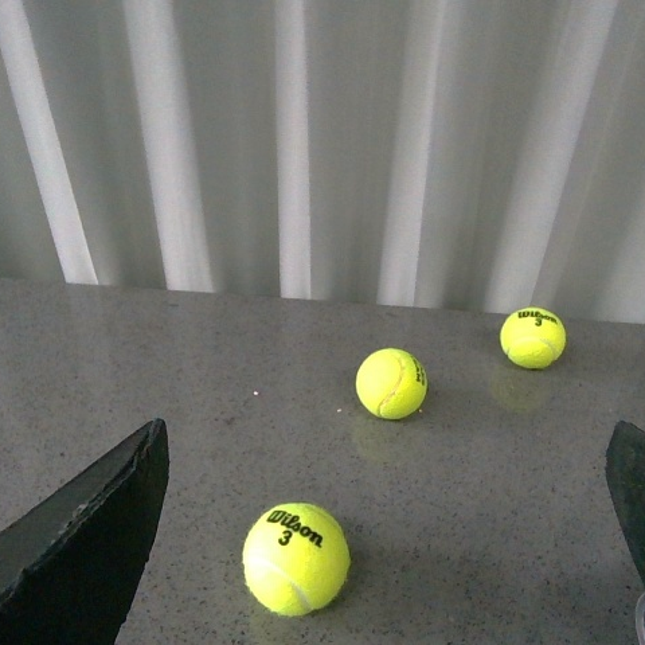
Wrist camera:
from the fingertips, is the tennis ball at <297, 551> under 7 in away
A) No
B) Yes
A
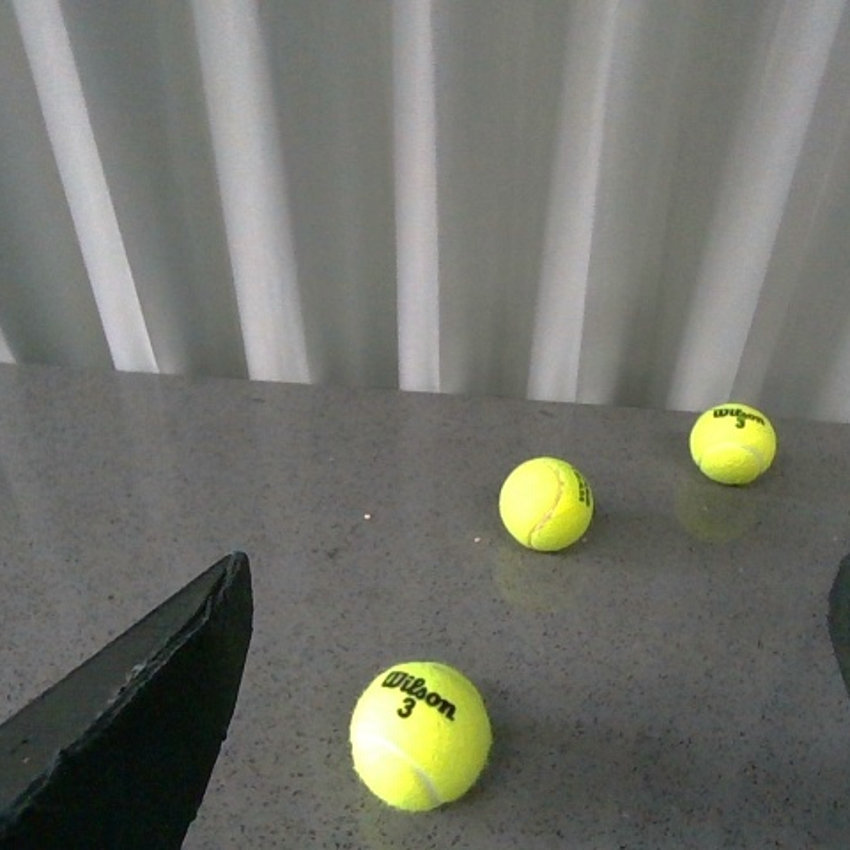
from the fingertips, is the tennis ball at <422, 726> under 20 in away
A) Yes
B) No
A
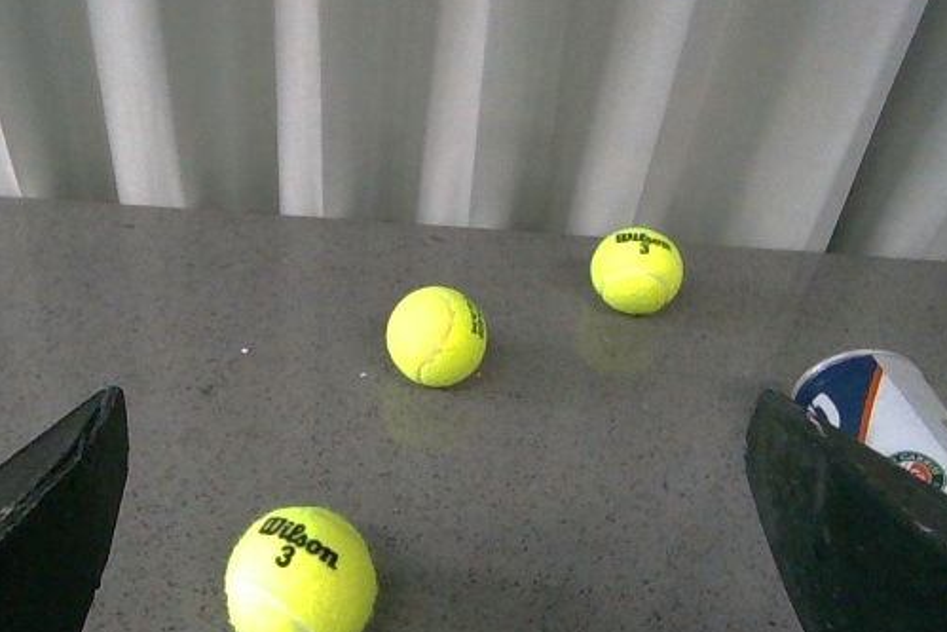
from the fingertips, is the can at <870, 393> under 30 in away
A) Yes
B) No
A
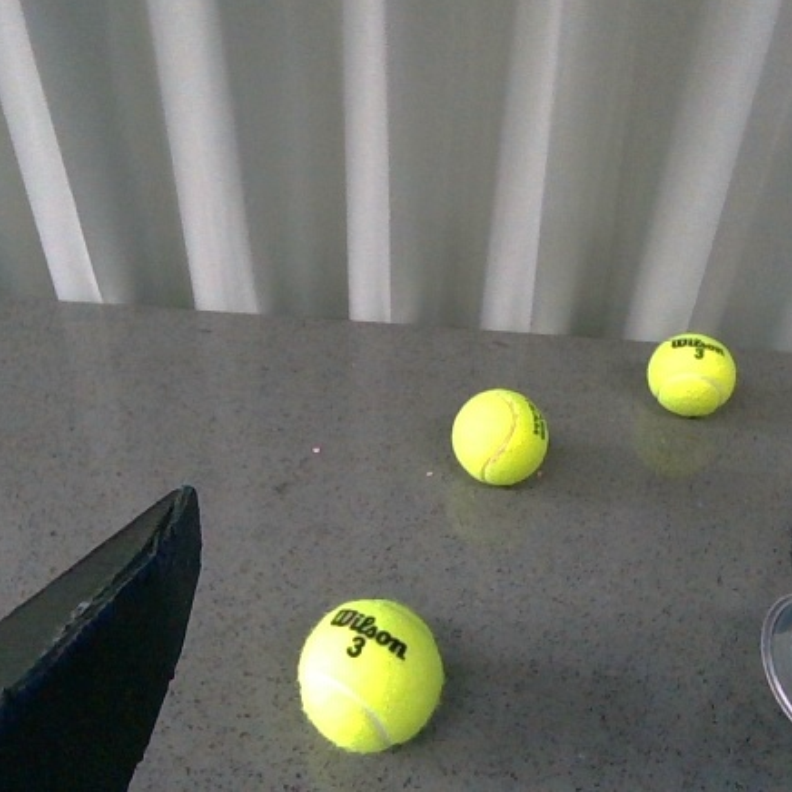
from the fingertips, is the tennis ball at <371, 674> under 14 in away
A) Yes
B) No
A
